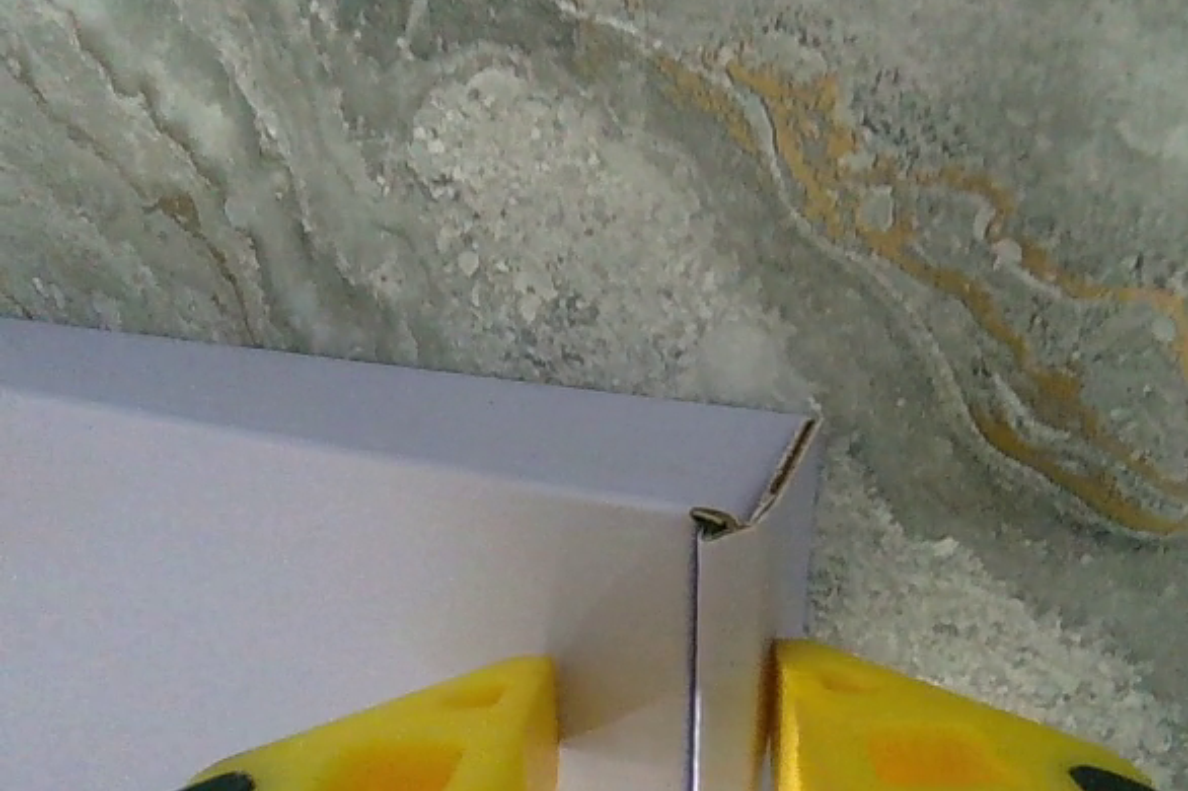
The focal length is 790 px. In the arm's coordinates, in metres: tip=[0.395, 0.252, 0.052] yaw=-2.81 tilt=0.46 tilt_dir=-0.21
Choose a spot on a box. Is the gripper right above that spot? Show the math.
Box: pixel (258, 546)
Where the gripper would land: (660, 686)
Offset right in the picture ≈ -0.052 m
Offset up in the picture ≈ 0.015 m
Picture right, in the arm's axes = (cos(yaw), sin(yaw)) = (cos(-2.81), sin(-2.81)) = (-0.946, -0.326)
Picture up, in the arm's axes = (-sin(yaw), cos(yaw)) = (0.326, -0.946)
Move = offset right · picture right + offset up · picture up = -0.052 · (-0.946, -0.326) + 0.015 · (0.326, -0.946) = (0.054, 0.003) m
Goal = tip + move = (0.395, 0.252) + (0.054, 0.003) = (0.449, 0.255) m
Length of the move = √(0.054² + 0.003²) = 0.054 m
Lined up (within 0.02 m)? 0.054 ≥ 0.02, so no
